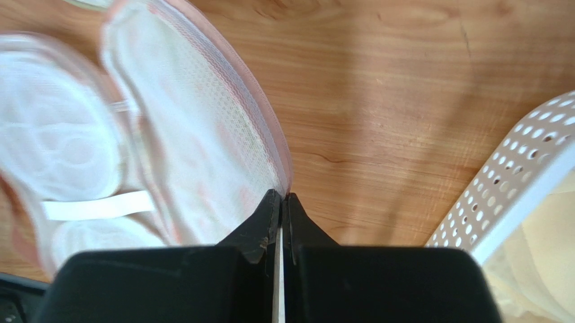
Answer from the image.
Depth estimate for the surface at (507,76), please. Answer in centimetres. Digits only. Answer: 19.5
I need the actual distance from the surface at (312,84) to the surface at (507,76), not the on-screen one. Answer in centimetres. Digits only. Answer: 13.3
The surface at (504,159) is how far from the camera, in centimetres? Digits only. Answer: 18.6
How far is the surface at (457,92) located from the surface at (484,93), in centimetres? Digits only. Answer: 1.7
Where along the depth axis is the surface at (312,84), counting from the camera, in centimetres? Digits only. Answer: 22.3
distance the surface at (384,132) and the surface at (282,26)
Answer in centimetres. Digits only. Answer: 11.1
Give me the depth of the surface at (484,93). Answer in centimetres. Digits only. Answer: 20.1
